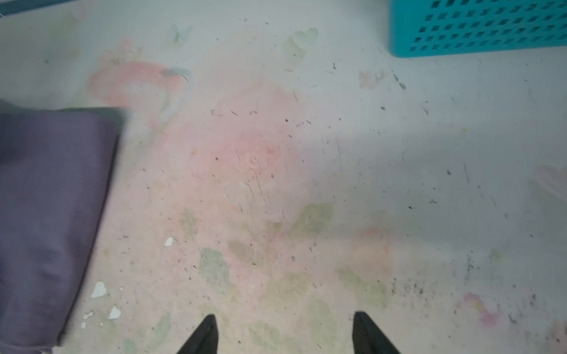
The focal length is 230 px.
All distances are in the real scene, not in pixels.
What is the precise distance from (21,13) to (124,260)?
21.62 inches

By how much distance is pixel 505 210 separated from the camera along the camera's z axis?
0.686 feet

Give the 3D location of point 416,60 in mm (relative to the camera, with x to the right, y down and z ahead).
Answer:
(150, -122, 269)

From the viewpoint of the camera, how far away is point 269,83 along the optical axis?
299 millimetres

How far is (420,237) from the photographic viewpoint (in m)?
0.215

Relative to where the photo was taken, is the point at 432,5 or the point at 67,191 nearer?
the point at 432,5

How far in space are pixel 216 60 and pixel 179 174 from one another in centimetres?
15.9

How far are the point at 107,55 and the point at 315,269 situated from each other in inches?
17.41

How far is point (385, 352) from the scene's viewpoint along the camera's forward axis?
0.225ft

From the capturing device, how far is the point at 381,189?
0.235m

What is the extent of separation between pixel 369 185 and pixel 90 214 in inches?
13.62

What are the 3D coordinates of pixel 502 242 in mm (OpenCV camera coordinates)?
(193, 54, 202)

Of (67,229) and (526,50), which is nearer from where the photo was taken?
(526,50)

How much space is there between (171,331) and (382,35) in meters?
0.395

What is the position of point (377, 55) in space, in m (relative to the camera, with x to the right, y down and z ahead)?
(0.110, -0.132, 0.280)

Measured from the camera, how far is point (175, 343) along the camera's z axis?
0.227 m

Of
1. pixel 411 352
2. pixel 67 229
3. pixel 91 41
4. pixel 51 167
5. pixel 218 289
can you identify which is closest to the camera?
pixel 411 352

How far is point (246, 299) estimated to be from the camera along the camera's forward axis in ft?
0.745

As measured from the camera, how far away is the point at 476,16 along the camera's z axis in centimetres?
20.6

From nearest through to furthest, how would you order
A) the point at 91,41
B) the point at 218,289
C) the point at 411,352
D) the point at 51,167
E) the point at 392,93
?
the point at 411,352, the point at 218,289, the point at 392,93, the point at 51,167, the point at 91,41

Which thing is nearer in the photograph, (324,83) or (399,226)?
(399,226)

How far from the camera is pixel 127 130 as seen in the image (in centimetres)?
32.2

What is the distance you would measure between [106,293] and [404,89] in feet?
1.331
